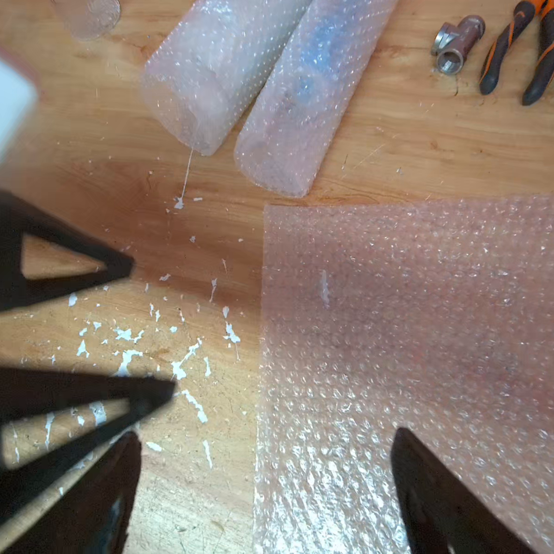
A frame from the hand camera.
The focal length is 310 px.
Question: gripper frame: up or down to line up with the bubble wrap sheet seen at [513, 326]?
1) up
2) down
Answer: 2) down

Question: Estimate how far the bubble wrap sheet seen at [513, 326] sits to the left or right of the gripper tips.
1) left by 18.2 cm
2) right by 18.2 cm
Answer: 2) right by 18.2 cm

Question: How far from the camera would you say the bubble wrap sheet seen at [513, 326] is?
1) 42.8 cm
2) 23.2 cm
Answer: 2) 23.2 cm

